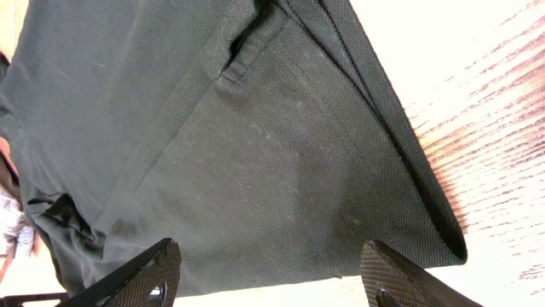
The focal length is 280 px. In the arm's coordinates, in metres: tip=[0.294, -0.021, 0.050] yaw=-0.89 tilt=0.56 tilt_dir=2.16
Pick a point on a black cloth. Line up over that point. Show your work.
Black cloth: pixel (205, 127)
Where the gripper would land: (332, 184)
Offset right in the picture ~ -0.088 m
Offset up in the picture ~ 0.016 m
Picture right, in the arm's axes = (cos(yaw), sin(yaw)) = (cos(-0.89), sin(-0.89)) = (0.629, -0.777)
Picture up, in the arm's axes = (-sin(yaw), cos(yaw)) = (0.777, 0.629)
Move = offset right * picture right + offset up * picture up = -0.088 * (0.629, -0.777) + 0.016 * (0.777, 0.629) = (-0.043, 0.078) m
Goal = tip + move = (0.294, -0.021) + (-0.043, 0.078) = (0.251, 0.057) m
Length of the move = sqrt((-0.043)**2 + 0.078**2) = 0.089 m
Lined up to begin with (within 0.02 m)? 0.089 >= 0.02, so no
